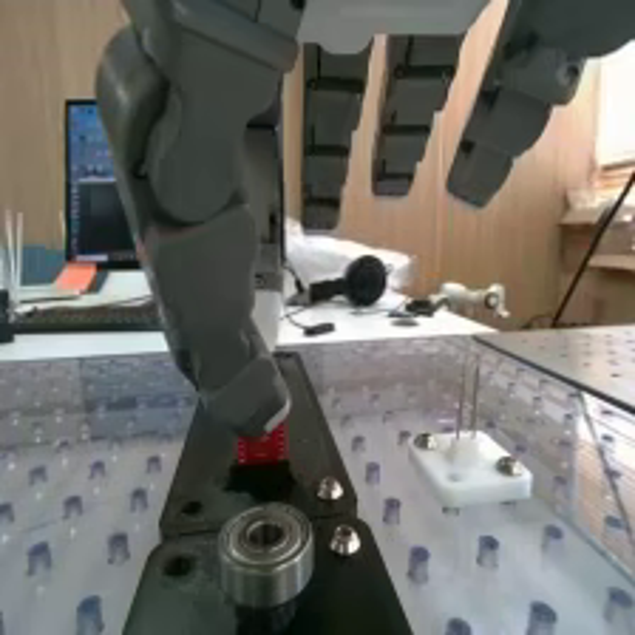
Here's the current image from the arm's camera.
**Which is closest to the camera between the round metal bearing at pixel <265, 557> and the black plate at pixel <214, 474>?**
the round metal bearing

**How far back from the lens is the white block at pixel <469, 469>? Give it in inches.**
6.2 in

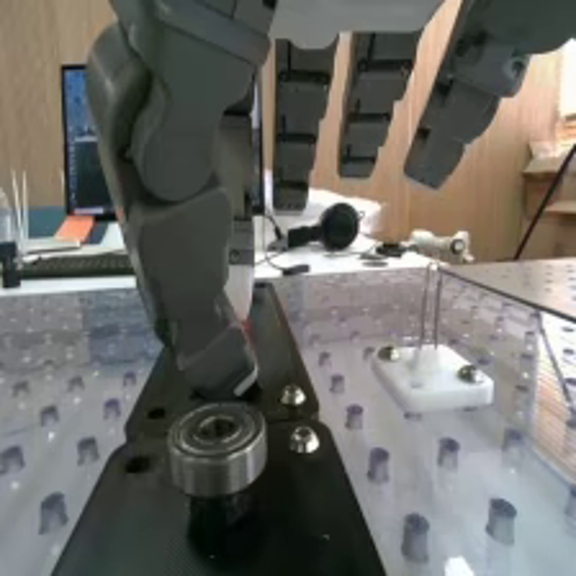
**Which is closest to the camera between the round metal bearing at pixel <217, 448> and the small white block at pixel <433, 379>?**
the round metal bearing

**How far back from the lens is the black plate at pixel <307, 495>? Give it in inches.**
3.5 in

